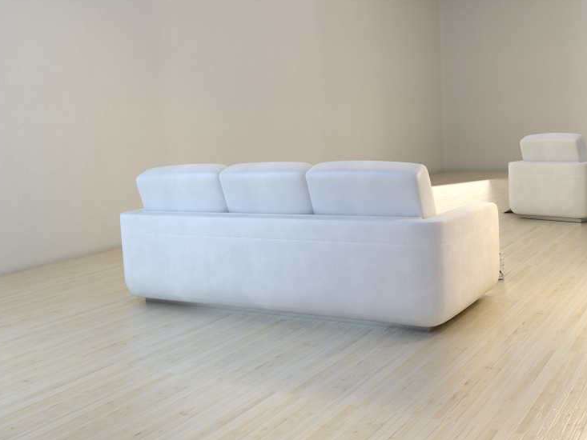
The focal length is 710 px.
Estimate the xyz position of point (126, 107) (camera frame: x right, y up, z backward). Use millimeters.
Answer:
(-1589, 1072, -6805)

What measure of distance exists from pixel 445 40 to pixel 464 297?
11058mm

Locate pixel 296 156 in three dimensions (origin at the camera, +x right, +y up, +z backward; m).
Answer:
(0.04, 0.84, -9.39)

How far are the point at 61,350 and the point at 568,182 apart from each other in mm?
4884

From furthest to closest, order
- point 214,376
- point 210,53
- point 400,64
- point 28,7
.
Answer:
point 400,64
point 210,53
point 28,7
point 214,376

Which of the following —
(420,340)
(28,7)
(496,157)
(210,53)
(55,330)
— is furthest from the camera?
(496,157)

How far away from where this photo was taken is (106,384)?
3.08 m

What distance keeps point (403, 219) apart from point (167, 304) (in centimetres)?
172

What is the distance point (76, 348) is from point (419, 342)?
171 cm

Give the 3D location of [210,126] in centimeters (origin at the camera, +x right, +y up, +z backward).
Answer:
(-92, 104, -787)

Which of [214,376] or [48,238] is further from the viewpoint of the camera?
[48,238]

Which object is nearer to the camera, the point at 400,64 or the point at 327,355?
the point at 327,355

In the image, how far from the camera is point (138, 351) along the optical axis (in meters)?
3.51

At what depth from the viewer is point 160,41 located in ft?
23.5

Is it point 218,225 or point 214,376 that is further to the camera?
point 218,225

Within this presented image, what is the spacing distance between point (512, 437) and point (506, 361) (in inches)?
29.5

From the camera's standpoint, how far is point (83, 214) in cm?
642

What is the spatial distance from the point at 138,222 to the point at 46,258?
2129 millimetres

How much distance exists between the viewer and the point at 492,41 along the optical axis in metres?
13.2

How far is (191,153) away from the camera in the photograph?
300 inches

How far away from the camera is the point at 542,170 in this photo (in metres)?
6.79

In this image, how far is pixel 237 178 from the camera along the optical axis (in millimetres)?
3979

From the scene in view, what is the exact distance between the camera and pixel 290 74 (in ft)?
30.2
